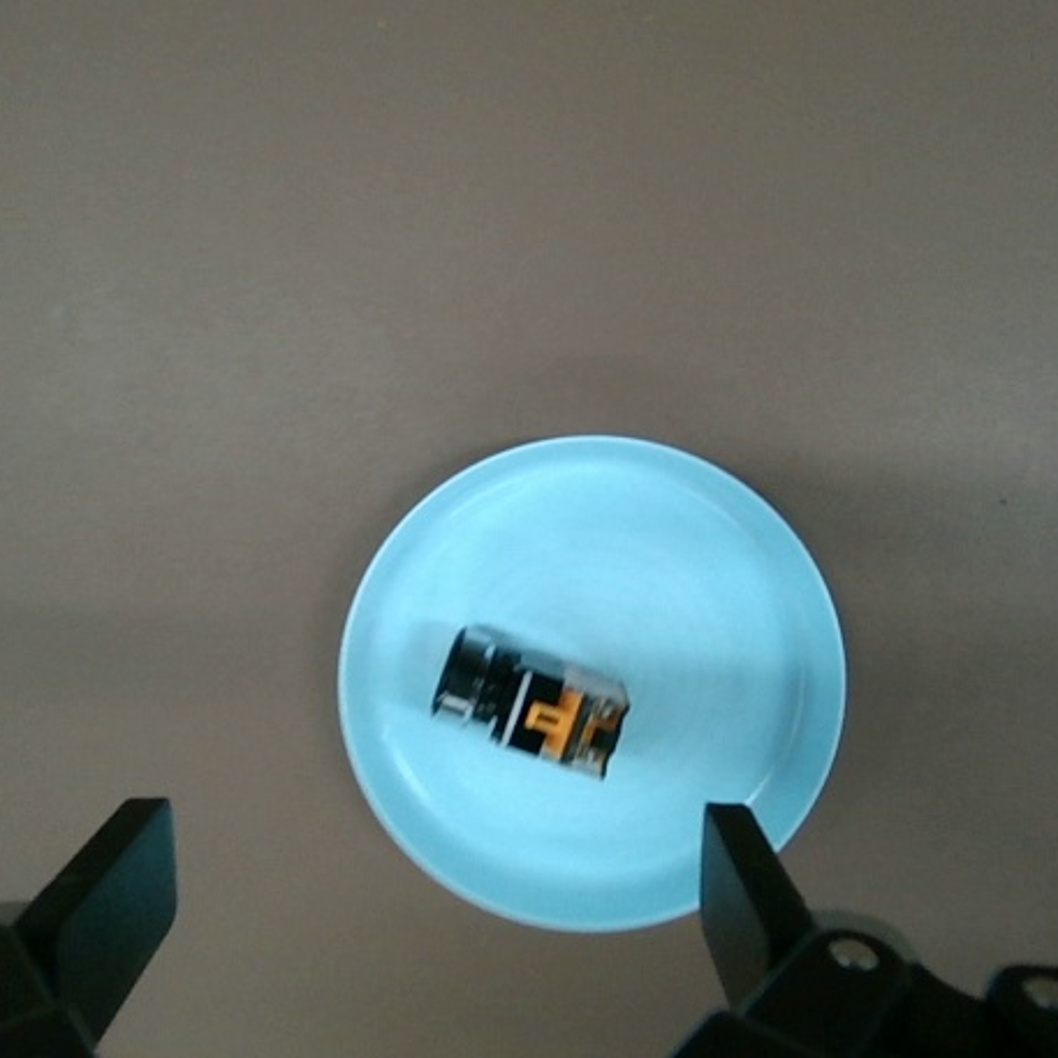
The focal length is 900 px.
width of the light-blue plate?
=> ~18.7 cm
